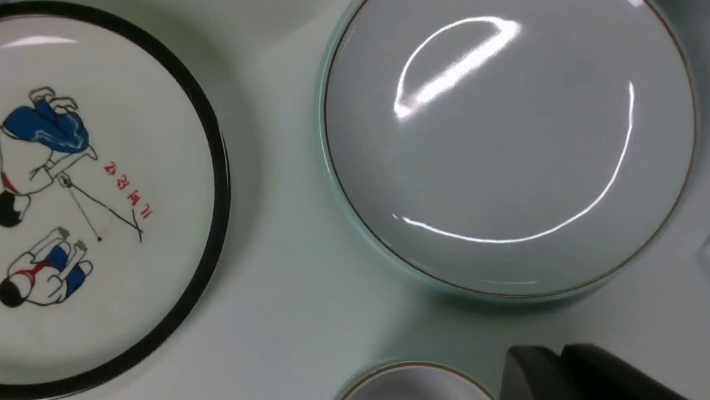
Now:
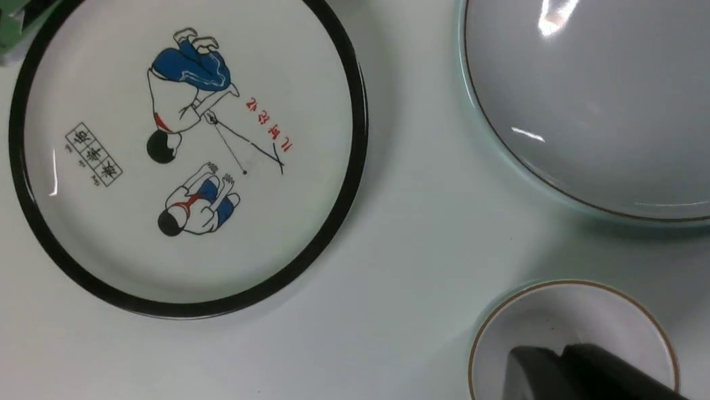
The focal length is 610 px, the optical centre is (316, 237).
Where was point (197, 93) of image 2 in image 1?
[51, 154]
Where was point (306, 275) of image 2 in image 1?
[163, 349]
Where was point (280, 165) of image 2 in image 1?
[139, 232]
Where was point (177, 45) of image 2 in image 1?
[32, 104]
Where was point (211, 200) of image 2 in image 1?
[60, 268]
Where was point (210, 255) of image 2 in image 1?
[56, 328]
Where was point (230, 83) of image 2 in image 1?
[88, 146]
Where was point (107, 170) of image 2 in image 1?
out of view
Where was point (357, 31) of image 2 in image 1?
[222, 102]
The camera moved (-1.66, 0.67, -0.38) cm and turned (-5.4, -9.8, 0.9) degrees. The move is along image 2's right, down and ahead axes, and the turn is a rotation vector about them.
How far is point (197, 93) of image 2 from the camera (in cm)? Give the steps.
Match in image 1: (51, 154)
Lens distortion: small
Without the rotation = (51, 154) rotated by (5.4, 9.8, -0.9) degrees = (163, 104)
Parallax in x = 163 - 197 = -34 px
Pixels from centre = 163 - 316 = -153 px
Depth = (focal length * move right - pixels from centre * move ahead) / parallax = (610 * (-1.66) - (-153) * (-0.38)) / (-34) = (-1012.6 - 58.14) / (-34) = -1070.74 / (-34) = 31.5 cm
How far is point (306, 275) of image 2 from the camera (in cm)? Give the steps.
Match in image 1: (163, 349)
Lens distortion: small
Without the rotation = (163, 349) rotated by (5.4, 9.8, -0.9) degrees = (273, 290)
Parallax in x = 273 - 306 = -33 px
Pixels from centre = 273 - 316 = -43 px
Depth = (focal length * move right - pixels from centre * move ahead) / parallax = (610 * (-1.66) - (-43) * (-0.38)) / (-33) = (-1012.6 - 16.34) / (-33) = -1028.94 / (-33) = 31.2 cm
